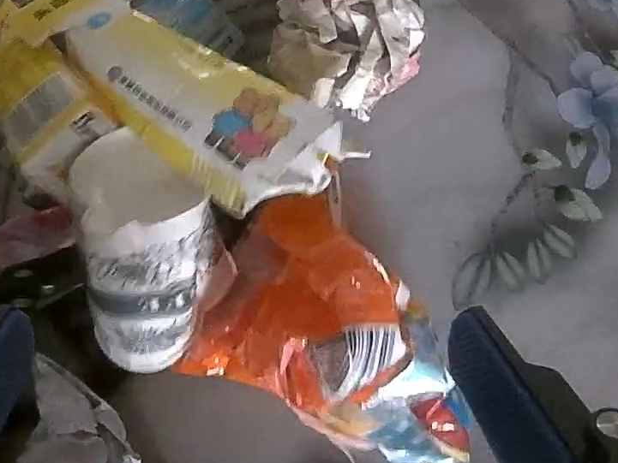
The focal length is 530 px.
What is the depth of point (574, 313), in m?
0.178
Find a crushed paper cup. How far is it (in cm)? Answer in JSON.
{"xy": [342, 49], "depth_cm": 22.3}
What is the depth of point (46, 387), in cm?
19.3
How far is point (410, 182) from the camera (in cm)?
23.1
